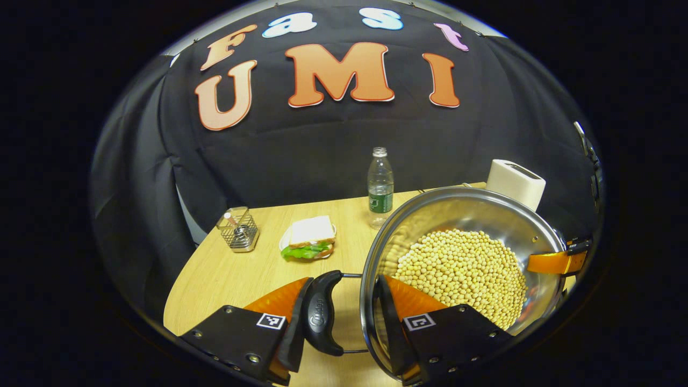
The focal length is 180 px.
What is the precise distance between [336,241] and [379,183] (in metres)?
0.197

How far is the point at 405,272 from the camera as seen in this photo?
0.580 feet

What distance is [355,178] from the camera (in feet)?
2.084

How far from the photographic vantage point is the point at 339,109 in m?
0.493

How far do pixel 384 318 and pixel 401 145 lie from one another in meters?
0.592

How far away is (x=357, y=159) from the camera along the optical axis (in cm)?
59.1

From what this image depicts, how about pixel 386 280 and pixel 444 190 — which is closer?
pixel 386 280

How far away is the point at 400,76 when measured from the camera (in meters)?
0.424

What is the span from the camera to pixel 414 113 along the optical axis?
0.496 metres

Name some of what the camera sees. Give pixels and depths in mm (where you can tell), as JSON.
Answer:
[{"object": "plate", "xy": [285, 240]}, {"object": "water bottle", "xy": [380, 186]}, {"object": "wire holder", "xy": [238, 230]}, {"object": "steel pot", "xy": [467, 209], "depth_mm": 197}]

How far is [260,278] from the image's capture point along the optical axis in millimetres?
312

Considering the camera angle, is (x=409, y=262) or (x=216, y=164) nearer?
(x=409, y=262)

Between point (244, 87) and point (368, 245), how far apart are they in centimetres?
71.6

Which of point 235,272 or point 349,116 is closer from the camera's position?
point 235,272

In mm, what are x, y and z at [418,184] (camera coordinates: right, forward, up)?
(307, 651, 49)

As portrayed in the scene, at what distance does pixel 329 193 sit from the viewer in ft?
2.212

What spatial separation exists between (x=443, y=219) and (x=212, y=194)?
878 mm

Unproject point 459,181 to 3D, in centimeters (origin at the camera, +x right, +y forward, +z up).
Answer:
(52.8, 64.8, 7.2)
